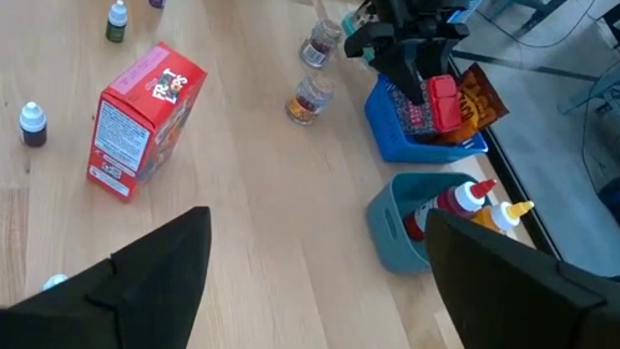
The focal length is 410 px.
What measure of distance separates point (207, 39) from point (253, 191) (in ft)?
0.686

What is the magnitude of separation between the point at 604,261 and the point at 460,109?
2322 millimetres

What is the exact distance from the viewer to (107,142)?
284mm

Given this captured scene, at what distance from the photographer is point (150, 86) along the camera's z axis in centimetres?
26.8

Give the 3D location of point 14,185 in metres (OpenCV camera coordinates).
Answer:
(-0.235, 0.009, 0.308)

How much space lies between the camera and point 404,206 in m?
0.507

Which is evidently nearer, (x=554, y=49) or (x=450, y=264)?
(x=450, y=264)

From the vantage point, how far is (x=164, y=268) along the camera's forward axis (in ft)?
0.239

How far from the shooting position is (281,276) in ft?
1.263

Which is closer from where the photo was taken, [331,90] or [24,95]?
[24,95]

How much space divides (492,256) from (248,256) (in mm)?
317

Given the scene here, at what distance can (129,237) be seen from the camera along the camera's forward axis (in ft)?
1.094

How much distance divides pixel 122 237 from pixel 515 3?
386.2 cm

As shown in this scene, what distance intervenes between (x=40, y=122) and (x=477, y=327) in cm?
34.3

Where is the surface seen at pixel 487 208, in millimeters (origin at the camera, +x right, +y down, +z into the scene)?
(190, 36, 450)

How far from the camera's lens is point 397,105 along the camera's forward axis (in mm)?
526

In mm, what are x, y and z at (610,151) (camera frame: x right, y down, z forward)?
(2182, -171, 3057)

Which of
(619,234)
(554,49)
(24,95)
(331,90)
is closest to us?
(24,95)

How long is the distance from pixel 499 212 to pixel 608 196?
2.766 meters

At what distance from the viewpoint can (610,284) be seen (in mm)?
70

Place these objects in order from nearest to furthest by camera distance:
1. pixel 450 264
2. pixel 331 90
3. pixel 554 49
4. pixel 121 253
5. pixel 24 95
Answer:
pixel 121 253 < pixel 450 264 < pixel 24 95 < pixel 331 90 < pixel 554 49

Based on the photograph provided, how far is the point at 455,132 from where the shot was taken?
1.787 ft

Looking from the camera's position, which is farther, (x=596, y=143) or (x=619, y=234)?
(x=596, y=143)
